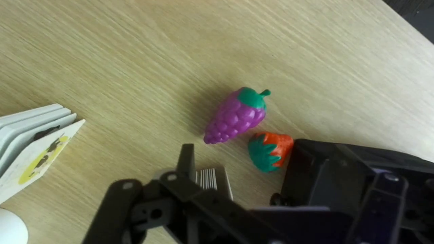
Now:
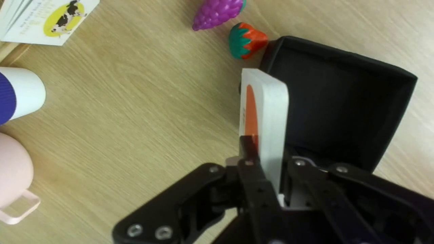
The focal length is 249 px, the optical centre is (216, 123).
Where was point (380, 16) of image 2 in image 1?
[413, 100]
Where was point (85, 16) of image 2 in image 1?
[69, 140]
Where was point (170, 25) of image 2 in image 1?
[176, 136]
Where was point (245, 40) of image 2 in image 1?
[274, 157]
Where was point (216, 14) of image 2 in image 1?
[235, 131]
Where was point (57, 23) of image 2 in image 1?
[36, 166]
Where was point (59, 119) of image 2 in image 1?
out of view
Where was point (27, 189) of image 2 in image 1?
out of view
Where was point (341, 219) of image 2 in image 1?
on the gripper
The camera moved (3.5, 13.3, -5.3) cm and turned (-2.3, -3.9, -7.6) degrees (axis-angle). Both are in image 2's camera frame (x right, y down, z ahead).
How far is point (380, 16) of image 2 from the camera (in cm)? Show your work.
Match in image 1: (413, 100)
Lens distortion: small
Without the rotation = (413, 100) rotated by (2.3, 3.9, 7.6) degrees = (445, 117)
Parallax in y = 117 - 16 = 101 px
Pixels from centre = 117 - 123 = -6 px
Depth = (focal length * move down - pixels from centre * move ahead) / parallax = (249 * 13.3 - (-6) * (-5.3)) / 101 = (3311.7 - 31.8) / 101 = 3279.9 / 101 = 32.5 cm
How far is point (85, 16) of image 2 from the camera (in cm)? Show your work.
Match in image 1: (69, 140)
Lens distortion: small
Without the rotation = (69, 140) rotated by (2.3, 3.9, 7.6) degrees = (91, 112)
Parallax in y = 112 - 16 = 96 px
Pixels from centre = 112 - 123 = -11 px
Depth = (focal length * move down - pixels from centre * move ahead) / parallax = (249 * 13.3 - (-11) * (-5.3)) / 96 = (3311.7 - 58.3) / 96 = 3253.4 / 96 = 33.9 cm
